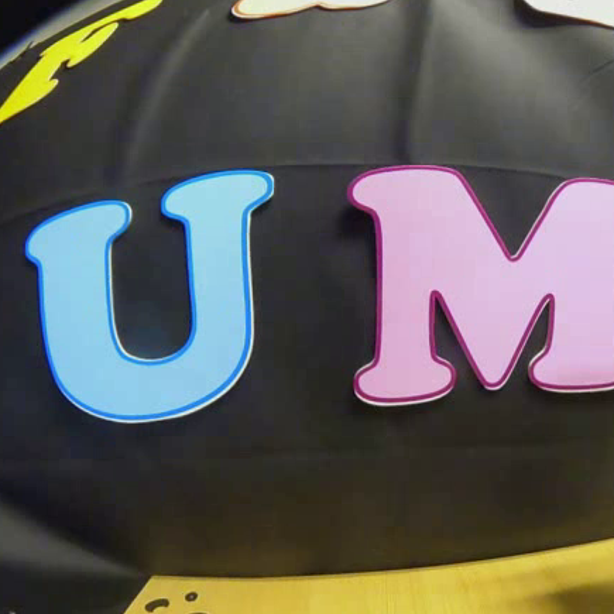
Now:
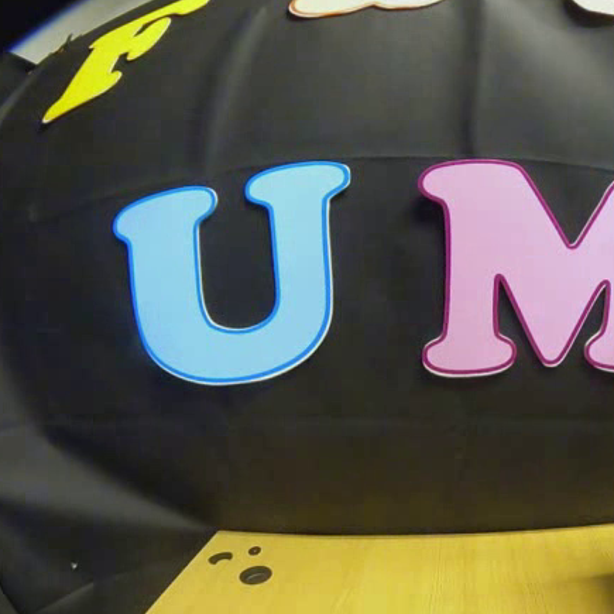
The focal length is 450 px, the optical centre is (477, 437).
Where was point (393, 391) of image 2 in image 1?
[323, 423]
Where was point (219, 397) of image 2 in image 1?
[140, 435]
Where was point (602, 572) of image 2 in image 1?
[561, 598]
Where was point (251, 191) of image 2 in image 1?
[168, 204]
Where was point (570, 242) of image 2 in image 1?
[511, 253]
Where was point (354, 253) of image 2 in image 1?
[277, 271]
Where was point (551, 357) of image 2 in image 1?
[493, 380]
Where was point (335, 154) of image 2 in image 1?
[259, 162]
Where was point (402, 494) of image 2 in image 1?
[341, 532]
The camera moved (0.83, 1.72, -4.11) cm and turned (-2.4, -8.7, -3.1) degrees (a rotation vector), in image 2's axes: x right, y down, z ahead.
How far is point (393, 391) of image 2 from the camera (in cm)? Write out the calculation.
Same point in image 1: (323, 423)
Lens distortion: too large to triangulate
Estimated depth ≈ 54.6 cm
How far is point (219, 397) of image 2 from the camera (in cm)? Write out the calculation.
Same point in image 1: (140, 435)
Lens distortion: too large to triangulate
Estimated depth ≈ 52.4 cm
